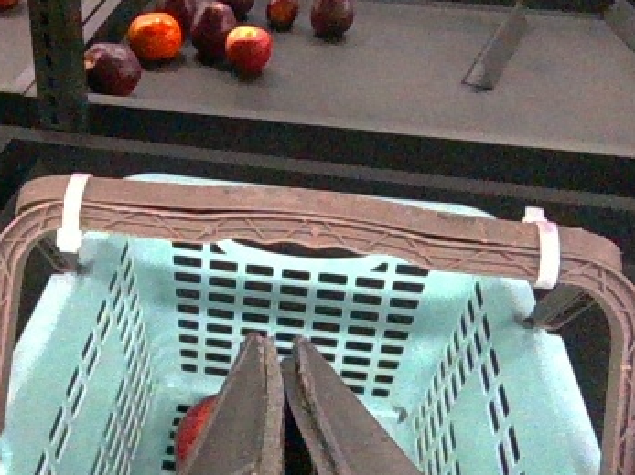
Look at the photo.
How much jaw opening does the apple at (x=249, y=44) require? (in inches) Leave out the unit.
2.8
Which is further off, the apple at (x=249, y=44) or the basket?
apple
